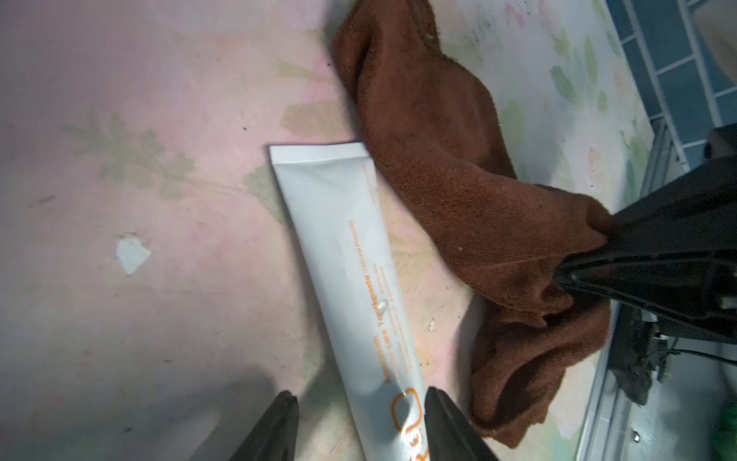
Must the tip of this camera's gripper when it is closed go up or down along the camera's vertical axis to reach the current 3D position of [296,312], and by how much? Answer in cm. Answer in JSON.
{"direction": "up", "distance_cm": 2.2}

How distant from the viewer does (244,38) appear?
0.108 metres

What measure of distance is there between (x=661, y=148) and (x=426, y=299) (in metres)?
0.516

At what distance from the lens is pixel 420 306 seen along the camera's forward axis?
14.0cm

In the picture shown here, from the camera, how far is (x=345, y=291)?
0.105 metres

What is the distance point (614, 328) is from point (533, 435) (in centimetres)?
16.4

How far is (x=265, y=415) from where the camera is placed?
78mm

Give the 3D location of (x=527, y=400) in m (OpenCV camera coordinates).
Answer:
(0.092, 0.083, 0.143)

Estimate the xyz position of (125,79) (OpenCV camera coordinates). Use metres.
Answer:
(-0.083, -0.053, 0.090)

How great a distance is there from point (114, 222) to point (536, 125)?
279 mm

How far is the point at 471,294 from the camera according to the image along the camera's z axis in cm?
16.0

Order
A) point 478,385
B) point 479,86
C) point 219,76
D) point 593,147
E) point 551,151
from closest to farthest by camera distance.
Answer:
point 219,76 < point 478,385 < point 479,86 < point 551,151 < point 593,147

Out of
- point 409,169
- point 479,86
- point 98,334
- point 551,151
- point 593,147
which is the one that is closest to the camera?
point 98,334

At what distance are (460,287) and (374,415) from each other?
0.084 m

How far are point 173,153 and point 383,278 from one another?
92 millimetres

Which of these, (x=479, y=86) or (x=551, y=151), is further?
(x=551, y=151)

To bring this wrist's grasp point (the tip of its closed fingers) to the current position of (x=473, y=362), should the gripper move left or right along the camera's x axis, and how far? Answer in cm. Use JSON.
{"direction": "right", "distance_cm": 6.7}

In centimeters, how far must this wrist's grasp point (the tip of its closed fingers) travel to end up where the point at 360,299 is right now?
3.0

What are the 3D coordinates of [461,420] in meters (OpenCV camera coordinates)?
(0.029, 0.049, 0.075)

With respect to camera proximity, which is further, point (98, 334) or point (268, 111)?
point (268, 111)

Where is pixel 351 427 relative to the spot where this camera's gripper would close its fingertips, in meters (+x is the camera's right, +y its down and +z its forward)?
(-0.005, 0.027, 0.020)

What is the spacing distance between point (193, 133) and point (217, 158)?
1.1cm

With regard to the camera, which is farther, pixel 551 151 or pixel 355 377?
pixel 551 151

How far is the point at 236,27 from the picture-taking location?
0.352 ft

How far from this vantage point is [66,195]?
81 mm

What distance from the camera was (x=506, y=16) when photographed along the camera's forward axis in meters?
0.211

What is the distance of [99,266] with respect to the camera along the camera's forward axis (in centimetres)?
8.3
